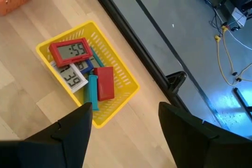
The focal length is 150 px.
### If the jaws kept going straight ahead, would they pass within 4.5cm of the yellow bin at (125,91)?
no

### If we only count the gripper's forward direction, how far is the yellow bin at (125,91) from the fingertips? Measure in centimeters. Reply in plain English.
To be level with the yellow bin at (125,91), the gripper must still advance 17.7cm.

